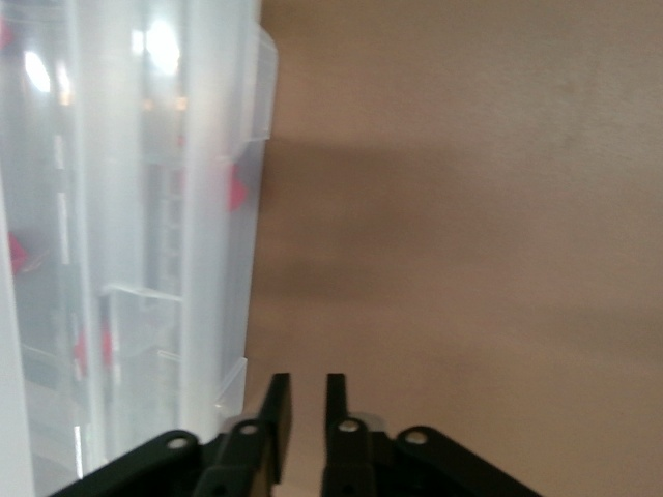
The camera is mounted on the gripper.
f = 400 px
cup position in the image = no cup in this image
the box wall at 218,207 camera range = 18.5 cm
